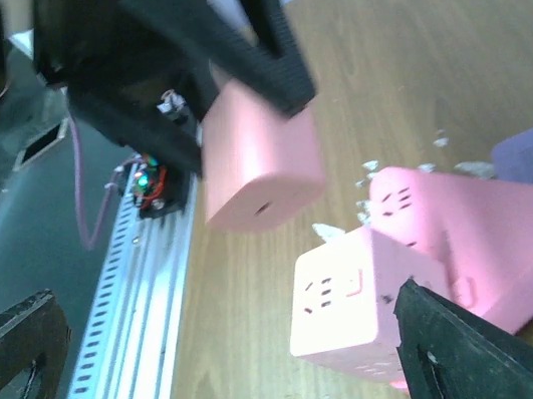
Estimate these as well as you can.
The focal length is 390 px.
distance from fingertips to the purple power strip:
23.6 centimetres.
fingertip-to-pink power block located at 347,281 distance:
11.4 centimetres.
